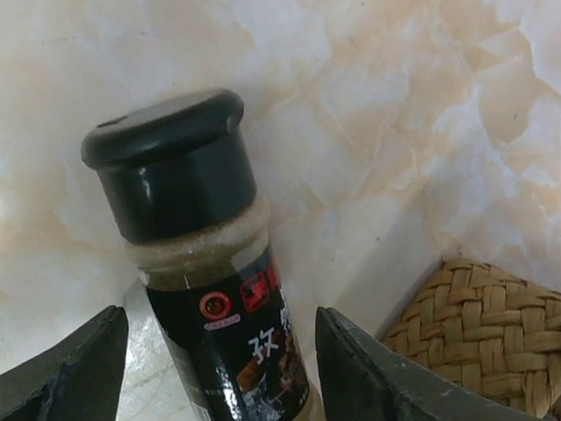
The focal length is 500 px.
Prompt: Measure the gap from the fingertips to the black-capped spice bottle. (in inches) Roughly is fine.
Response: 2 inches

